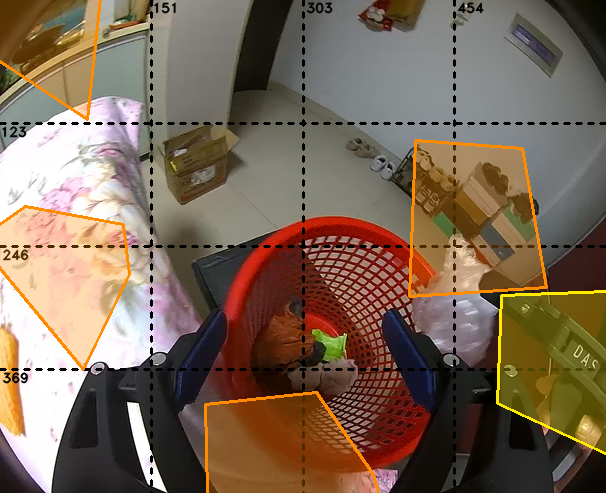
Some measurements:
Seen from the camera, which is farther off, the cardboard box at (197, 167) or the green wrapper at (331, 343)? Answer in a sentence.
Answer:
My answer is the cardboard box.
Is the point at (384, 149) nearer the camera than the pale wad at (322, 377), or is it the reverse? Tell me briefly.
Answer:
The pale wad at (322, 377), I think.
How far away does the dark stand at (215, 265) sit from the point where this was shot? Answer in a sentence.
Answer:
It's roughly 337 mm from the lens.
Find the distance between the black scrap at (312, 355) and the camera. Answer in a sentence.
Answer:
That's 259 mm.
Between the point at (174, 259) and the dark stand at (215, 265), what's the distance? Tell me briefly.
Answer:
About 597 mm, straight-line.
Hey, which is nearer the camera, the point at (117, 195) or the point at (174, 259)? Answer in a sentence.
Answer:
The nearer one is the point at (117, 195).
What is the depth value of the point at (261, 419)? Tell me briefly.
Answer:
Estimated at 106 mm.
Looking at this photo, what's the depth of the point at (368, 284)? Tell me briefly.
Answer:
Somewhere near 273 mm.
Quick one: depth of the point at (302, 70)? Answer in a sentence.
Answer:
That's 1626 mm.
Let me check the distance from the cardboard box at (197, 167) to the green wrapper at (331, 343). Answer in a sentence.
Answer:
My estimate is 877 mm.
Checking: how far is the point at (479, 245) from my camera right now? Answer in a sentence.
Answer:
The camera is 1287 mm from the point at (479, 245).
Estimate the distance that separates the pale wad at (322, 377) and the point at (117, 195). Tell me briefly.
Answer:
290 mm
